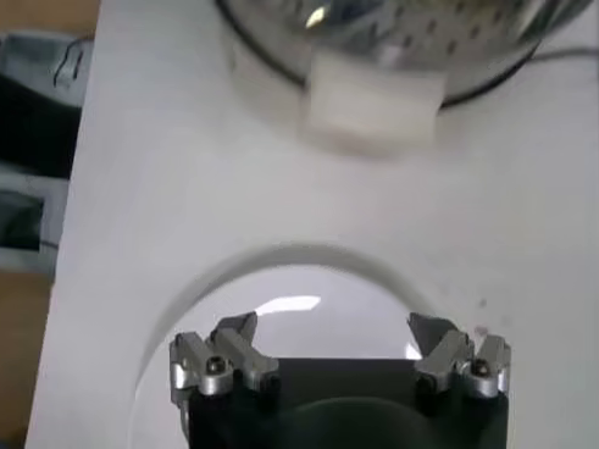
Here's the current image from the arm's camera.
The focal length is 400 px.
The plate seen at 288,299 sits 40.0 centimetres from the camera.
Seen from the camera, the spot at 309,306 lies at a depth of 40.2 centimetres.
The spot at 215,411 and the plate seen at 288,299 sit about 26.5 centimetres from each other.
The distance between the lens and the spot at 527,151 is 44.1 centimetres.
The camera sees the spot at 306,160 at a depth of 42.7 centimetres.
